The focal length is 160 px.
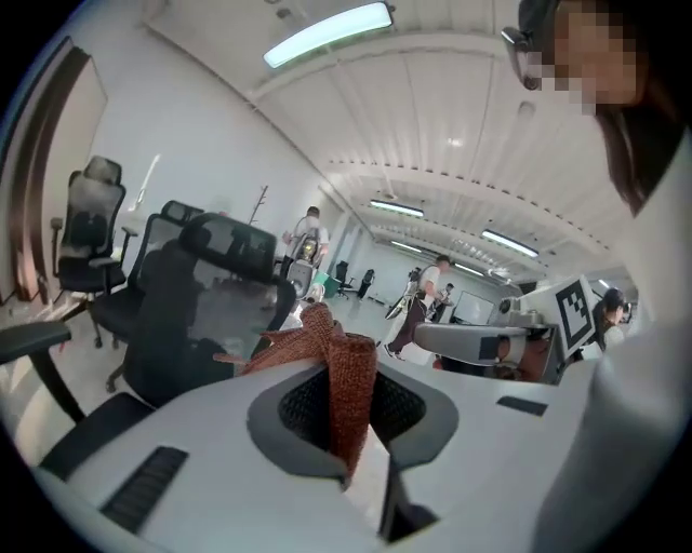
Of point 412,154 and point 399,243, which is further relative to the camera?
point 399,243

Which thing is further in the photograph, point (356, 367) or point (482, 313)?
point (482, 313)

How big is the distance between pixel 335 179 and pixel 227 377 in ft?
13.732

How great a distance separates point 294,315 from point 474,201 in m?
3.637

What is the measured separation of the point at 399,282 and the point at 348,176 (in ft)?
10.554

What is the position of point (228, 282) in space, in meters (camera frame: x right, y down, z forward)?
(-0.384, 0.021, 0.473)

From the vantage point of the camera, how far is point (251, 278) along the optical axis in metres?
0.510

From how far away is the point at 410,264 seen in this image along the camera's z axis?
4.770 m

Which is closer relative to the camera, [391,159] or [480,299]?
[391,159]

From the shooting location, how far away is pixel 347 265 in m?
5.205

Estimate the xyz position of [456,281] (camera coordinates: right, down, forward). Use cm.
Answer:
(361.1, 17.2, 472.3)

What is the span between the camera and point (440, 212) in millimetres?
3214

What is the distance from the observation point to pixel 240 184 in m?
2.052

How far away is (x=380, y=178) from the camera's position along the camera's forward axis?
9.841 ft

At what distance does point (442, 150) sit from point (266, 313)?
2.667 m

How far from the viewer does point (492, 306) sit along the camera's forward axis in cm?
419.9

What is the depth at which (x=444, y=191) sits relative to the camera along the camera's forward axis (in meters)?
2.496

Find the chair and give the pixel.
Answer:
(183, 313)

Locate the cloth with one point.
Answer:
(343, 389)
